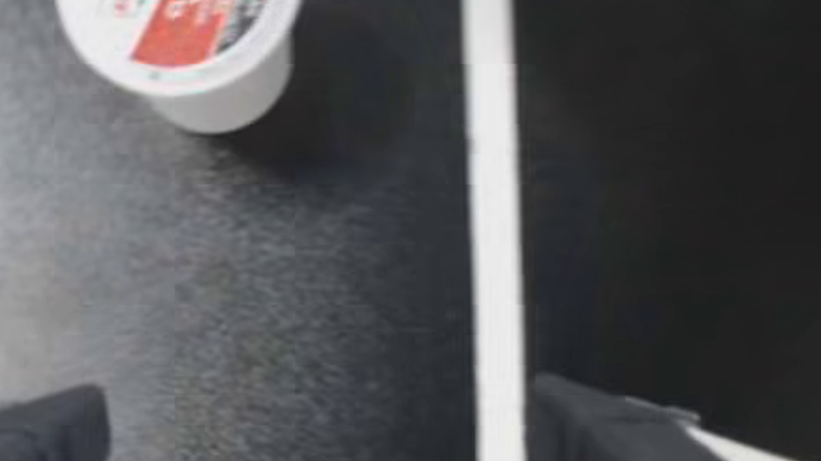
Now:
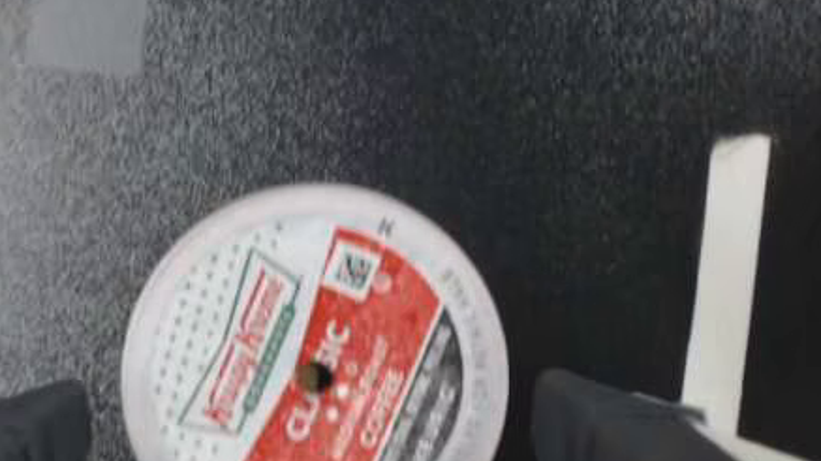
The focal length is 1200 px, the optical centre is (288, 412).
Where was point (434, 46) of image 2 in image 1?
out of view
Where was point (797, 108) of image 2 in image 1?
out of view
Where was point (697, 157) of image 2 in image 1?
out of view
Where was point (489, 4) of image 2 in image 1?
out of view
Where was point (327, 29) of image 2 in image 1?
out of view
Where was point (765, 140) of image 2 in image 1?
out of view
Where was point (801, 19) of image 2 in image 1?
out of view
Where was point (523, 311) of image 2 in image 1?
out of view
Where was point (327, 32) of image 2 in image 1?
out of view
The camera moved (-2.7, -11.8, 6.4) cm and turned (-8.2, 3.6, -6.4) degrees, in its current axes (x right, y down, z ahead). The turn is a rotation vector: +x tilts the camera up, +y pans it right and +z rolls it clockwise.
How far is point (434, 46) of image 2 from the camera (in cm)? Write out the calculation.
In image 1: out of view, so can't triangulate
Estimated depth ≈ 18.5 cm
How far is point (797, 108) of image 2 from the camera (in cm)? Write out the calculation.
In image 1: out of view, so can't triangulate
Estimated depth ≈ 18.6 cm
